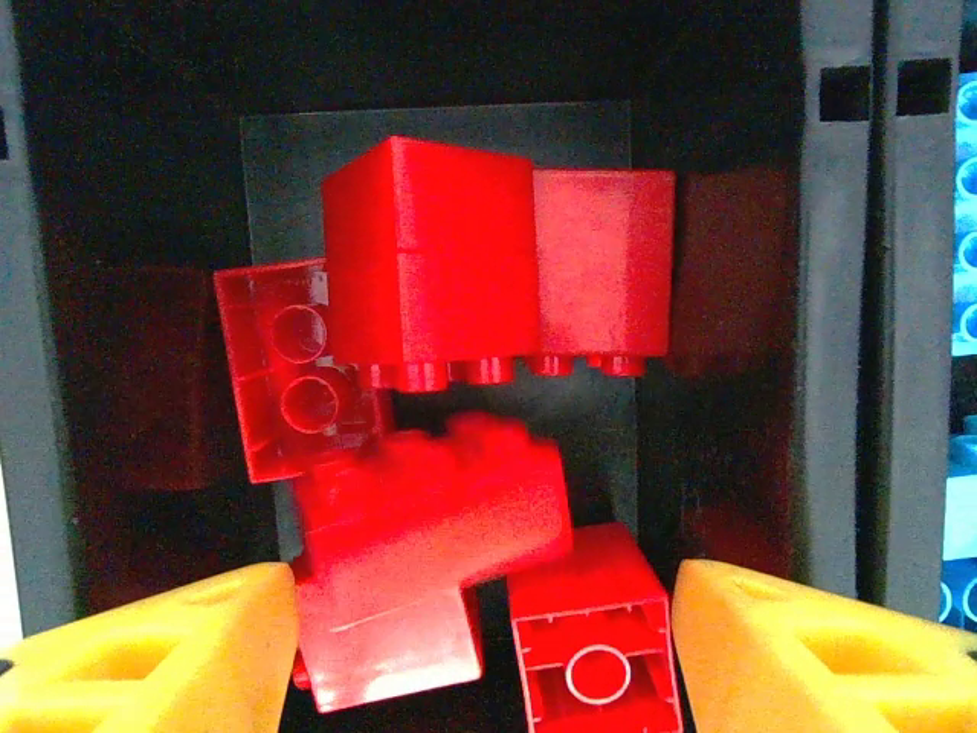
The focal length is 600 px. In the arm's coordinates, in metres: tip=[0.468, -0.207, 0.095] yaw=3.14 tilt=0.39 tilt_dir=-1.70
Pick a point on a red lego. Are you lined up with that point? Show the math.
Red lego: pixel (588, 611)
Going straight down, the gripper lands at: (475, 526)
Gap right in the picture ≈ 0.023 m
Gap up in the picture ≈ -0.016 m
Picture right, in the arm's axes = (cos(yaw), sin(yaw)) = (cos(3.14), sin(3.14)) = (-1.000, 0.002)
Picture up, in the arm's axes = (-sin(yaw), cos(yaw)) = (-0.002, -1.000)
Move = gap right · picture right + gap up · picture up = 0.023 · (-1.000, 0.002) + (-0.016) · (-0.002, -1.000) = (-0.023, 0.016) m
New position = tip + move = (0.468, -0.207) + (-0.023, 0.016) = (0.445, -0.191) m
Distance to move = √((-0.023)² + 0.016²) = 0.028 m
Lined up (within 0.02 m)? 0.028 ≥ 0.02, so no
